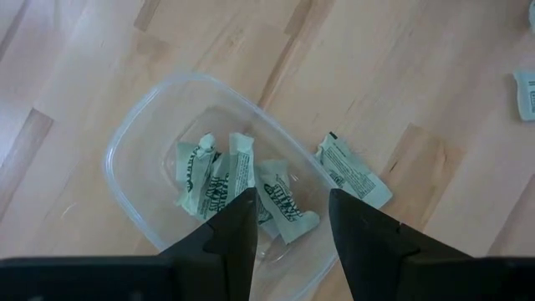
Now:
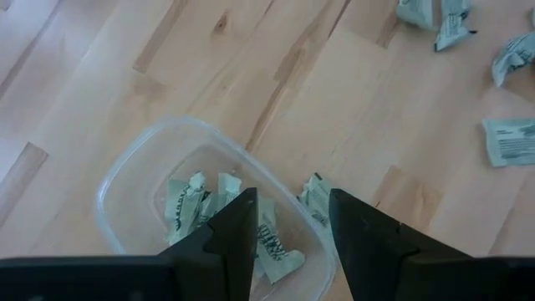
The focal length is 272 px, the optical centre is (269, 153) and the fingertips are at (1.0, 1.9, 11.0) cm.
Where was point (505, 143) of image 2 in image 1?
out of view
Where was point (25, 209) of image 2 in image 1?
[36, 177]
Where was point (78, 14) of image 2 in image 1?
out of view
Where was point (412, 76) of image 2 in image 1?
[436, 25]
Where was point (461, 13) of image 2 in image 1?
out of view
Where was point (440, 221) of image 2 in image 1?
[462, 180]
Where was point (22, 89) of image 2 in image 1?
[19, 54]
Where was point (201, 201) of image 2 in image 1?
[212, 163]
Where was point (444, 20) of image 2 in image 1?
out of view
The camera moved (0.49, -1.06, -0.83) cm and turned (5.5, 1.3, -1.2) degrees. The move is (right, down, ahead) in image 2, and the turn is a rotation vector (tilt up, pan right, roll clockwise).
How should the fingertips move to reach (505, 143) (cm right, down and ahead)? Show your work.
Match in image 1: out of view, so can't triangulate
Depth ≈ 19.2 cm
Right of the camera ≈ 16.9 cm
Down from the camera ≈ -0.7 cm
From the fingertips = (right, down, depth) - fingertips = (16.9, -0.7, 19.2) - (1.0, 1.9, 11.0) = (15.9, -2.6, 8.2) cm
Between the fingers? no
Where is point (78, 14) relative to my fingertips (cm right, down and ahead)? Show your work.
Match in image 1: out of view, so can't triangulate
Depth ≈ 23.1 cm
Right of the camera ≈ -16.5 cm
Down from the camera ≈ -11.9 cm
From the fingertips = (right, down, depth) - fingertips = (-16.5, -11.9, 23.1) - (1.0, 1.9, 11.0) = (-17.5, -13.8, 12.1) cm
Between the fingers? no
